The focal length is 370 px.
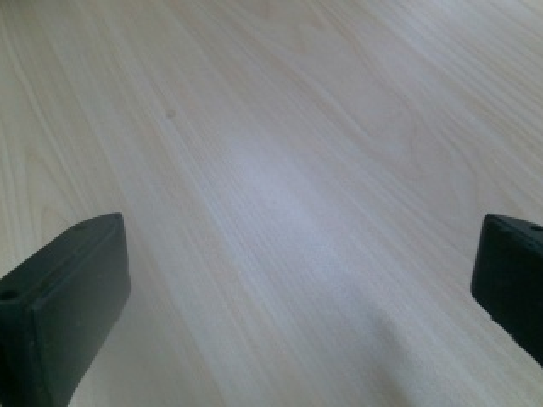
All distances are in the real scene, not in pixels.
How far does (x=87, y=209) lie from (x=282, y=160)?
0.101 meters

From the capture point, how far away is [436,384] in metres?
0.139

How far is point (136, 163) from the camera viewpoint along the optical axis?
193mm

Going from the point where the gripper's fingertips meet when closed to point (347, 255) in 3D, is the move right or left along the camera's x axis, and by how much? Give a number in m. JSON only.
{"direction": "right", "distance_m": 0.026}

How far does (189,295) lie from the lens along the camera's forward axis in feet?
0.525

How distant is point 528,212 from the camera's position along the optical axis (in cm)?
16.6

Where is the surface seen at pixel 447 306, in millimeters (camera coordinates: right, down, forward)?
(71, 42, 151)

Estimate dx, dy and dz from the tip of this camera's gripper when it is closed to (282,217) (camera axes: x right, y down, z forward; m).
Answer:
(-0.002, 0.000, 0.061)

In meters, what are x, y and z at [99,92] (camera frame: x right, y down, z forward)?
(-0.103, -0.067, 0.219)

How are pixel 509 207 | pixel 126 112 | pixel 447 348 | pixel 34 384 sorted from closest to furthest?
1. pixel 34 384
2. pixel 447 348
3. pixel 509 207
4. pixel 126 112

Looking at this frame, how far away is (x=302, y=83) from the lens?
0.687ft

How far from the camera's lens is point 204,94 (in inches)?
8.33

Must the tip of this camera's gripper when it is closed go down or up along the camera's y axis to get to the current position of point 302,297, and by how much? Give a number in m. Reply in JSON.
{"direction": "down", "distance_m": 0.033}

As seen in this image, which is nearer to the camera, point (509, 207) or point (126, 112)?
point (509, 207)

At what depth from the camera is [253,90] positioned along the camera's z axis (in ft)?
0.689

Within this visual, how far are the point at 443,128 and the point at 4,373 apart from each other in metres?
0.196

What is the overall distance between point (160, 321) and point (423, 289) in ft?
0.366

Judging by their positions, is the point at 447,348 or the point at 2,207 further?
the point at 2,207

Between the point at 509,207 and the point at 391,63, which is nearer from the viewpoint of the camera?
the point at 509,207

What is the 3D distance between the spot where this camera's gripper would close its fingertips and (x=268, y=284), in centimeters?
5.6

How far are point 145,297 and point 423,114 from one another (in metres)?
0.164

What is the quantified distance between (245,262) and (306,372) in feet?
0.170

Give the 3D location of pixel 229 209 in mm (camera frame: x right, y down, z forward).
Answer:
(-20, 3, 178)

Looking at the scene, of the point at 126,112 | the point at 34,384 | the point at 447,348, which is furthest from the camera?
the point at 126,112

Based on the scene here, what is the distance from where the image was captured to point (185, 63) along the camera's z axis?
0.224 meters

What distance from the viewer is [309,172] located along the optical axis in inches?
7.21

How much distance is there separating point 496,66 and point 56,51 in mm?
268
